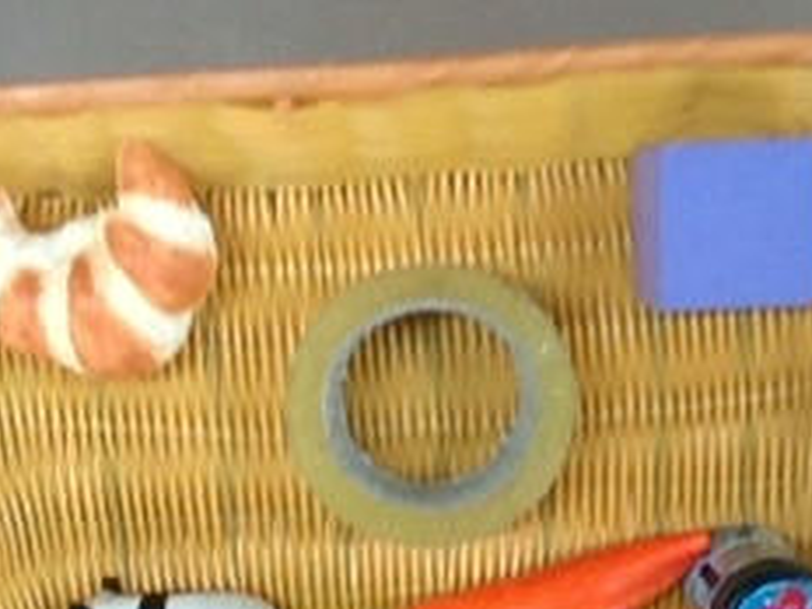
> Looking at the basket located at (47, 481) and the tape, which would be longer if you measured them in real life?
the basket
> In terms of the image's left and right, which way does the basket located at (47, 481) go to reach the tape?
right
